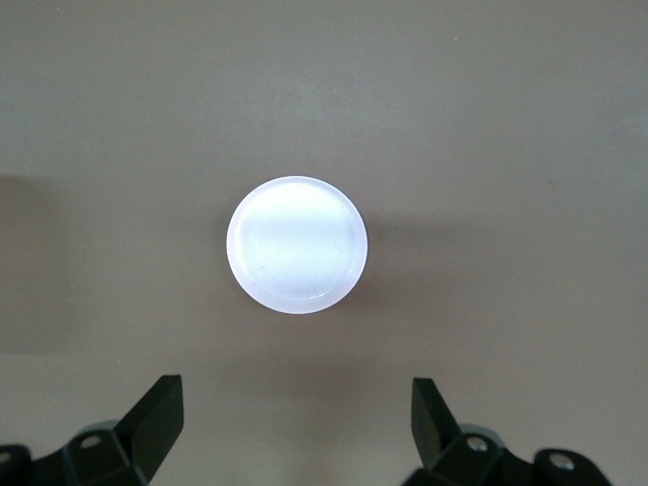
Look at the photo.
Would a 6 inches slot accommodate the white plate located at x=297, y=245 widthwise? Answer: no
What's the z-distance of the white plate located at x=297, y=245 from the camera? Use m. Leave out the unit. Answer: 0.529
